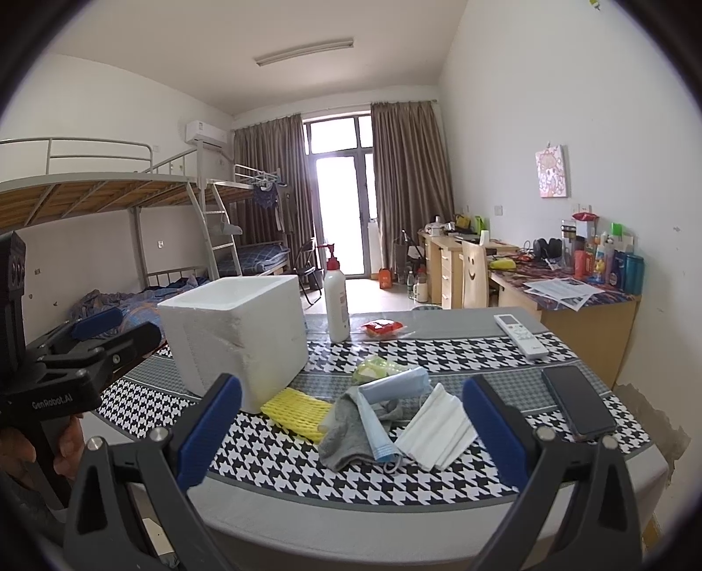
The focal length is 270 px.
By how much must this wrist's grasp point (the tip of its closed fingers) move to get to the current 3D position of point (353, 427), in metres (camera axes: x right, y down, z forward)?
(0.001, 0.113, 0.162)

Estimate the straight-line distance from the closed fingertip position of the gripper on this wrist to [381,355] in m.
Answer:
0.369

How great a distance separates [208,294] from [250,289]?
8.1 centimetres

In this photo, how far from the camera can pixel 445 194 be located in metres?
3.576

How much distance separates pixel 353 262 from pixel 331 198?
3.557 feet

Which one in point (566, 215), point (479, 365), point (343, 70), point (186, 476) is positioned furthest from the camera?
point (343, 70)

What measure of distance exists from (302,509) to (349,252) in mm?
4159

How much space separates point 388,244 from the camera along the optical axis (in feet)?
12.806

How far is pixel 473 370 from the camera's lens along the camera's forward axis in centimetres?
40.4

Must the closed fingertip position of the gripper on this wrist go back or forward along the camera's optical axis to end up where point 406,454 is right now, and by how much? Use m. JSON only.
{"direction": "forward", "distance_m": 0.124}

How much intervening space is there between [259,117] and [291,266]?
8.690 ft

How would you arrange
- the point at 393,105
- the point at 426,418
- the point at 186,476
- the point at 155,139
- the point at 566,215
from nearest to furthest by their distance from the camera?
the point at 186,476, the point at 426,418, the point at 566,215, the point at 155,139, the point at 393,105

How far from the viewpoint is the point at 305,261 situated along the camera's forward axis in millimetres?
3432

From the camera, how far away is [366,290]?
3.627m

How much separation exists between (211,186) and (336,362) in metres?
2.305

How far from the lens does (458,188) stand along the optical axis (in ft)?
10.602

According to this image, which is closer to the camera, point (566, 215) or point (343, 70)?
point (566, 215)

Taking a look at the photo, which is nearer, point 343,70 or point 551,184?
point 551,184

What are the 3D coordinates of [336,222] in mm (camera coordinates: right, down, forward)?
(-240, -1212, 4131)

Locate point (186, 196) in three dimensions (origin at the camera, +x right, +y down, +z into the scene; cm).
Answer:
(-176.8, -109.9, 233.3)

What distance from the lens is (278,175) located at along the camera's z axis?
12.101ft

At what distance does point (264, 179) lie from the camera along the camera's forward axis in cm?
301.4

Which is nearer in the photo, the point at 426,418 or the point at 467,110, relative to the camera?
the point at 426,418

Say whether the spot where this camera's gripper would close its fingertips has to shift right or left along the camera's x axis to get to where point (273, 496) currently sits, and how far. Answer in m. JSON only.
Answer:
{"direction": "left", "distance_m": 0.081}

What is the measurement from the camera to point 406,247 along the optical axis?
11.335ft

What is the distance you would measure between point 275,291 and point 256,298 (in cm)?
4.7

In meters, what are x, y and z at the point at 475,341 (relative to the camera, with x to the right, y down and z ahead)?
(0.249, 0.085, 0.494)
